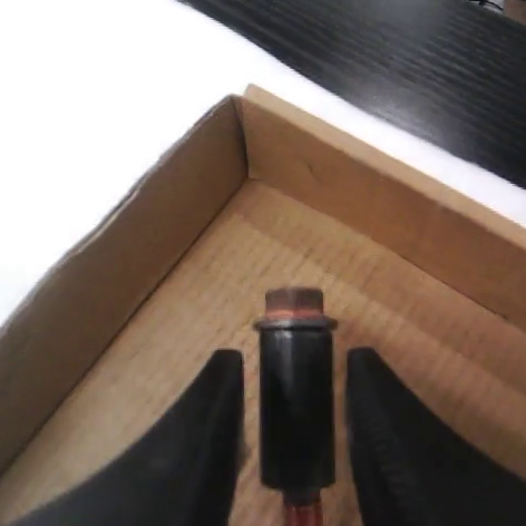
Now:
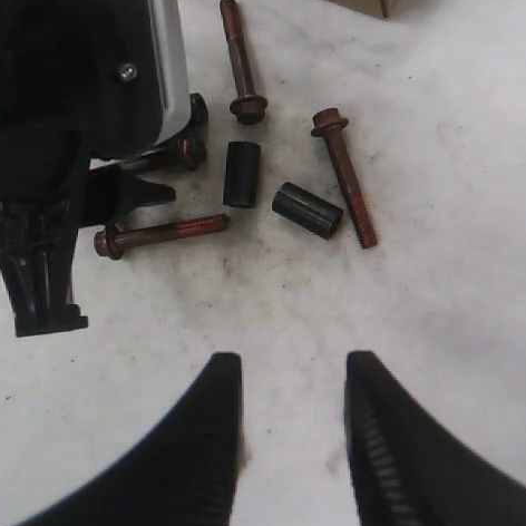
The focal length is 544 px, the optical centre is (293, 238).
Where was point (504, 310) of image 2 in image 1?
out of view
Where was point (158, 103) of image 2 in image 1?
moved
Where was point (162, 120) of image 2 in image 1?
moved
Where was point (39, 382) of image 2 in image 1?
out of view
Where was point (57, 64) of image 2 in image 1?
moved
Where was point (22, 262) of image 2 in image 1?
moved
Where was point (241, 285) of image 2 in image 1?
out of view
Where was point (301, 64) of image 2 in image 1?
out of view
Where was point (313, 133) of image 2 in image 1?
out of view
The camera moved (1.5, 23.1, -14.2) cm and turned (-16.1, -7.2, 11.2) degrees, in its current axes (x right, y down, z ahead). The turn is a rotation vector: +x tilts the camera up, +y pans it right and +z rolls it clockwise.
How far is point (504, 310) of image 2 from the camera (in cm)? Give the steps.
In image 1: out of view, so can't triangulate
Depth by eye ≈ 26.7 cm
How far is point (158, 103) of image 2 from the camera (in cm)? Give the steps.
In image 1: it moved, so can't triangulate
Depth by eye ≈ 16.0 cm
